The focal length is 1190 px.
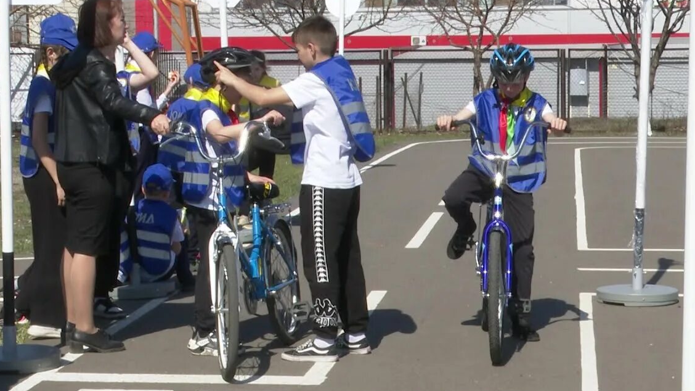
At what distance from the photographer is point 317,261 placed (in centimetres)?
705

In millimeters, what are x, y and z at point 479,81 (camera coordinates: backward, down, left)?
(-31476, -3015, -3489)

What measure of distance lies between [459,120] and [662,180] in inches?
386

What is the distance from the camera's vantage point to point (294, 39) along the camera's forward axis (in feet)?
23.2

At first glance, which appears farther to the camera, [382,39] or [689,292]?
[382,39]

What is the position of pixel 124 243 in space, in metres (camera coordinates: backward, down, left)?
(-9.41, 0.38, 1.76)

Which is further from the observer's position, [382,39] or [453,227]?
[382,39]

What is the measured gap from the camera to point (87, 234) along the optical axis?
286 inches

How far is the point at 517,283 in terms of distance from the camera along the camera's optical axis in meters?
7.61

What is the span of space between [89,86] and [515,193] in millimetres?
2756

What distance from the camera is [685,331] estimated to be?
168 inches

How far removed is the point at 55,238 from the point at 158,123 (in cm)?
165

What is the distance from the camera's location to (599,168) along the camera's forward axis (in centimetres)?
1804

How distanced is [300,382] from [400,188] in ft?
31.8

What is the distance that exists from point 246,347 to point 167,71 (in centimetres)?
2588

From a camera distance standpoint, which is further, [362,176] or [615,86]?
[615,86]

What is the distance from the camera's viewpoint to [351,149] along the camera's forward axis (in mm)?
7027

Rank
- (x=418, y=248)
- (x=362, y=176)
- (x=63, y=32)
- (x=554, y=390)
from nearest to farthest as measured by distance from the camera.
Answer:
(x=554, y=390) < (x=63, y=32) < (x=418, y=248) < (x=362, y=176)

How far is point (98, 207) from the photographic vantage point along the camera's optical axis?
7.28 metres

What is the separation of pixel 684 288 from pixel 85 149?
4.09 meters

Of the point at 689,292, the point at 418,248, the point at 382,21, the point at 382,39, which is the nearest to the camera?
the point at 689,292

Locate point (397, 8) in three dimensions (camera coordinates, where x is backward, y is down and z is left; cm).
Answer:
(-4276, -671, -179)

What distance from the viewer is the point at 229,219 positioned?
22.8 ft
